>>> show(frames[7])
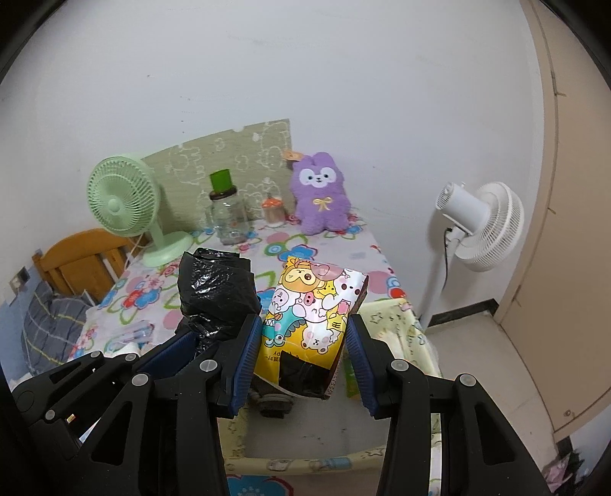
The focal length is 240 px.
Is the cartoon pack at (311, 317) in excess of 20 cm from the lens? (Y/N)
N
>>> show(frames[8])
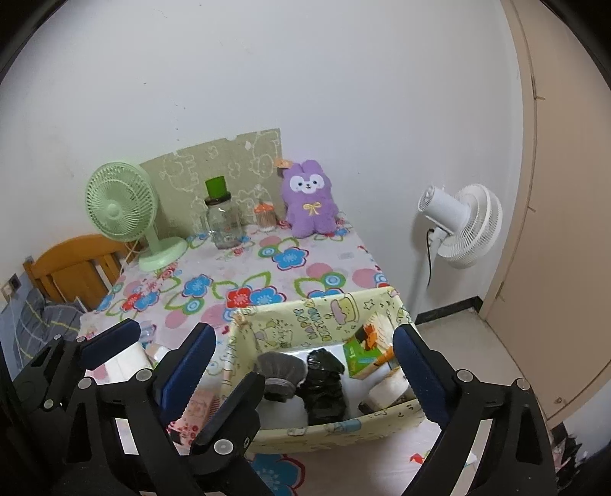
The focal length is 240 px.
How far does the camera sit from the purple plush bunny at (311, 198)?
about 58.8 cm
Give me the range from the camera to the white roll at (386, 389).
about 17.9 cm
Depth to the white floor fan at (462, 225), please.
about 59.0 cm
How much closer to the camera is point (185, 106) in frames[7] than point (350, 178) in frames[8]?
20.2 cm
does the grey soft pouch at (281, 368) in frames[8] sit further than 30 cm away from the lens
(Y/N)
N
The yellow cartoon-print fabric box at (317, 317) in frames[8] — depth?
about 27.9 cm
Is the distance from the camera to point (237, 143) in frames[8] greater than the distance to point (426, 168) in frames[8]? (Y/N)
N
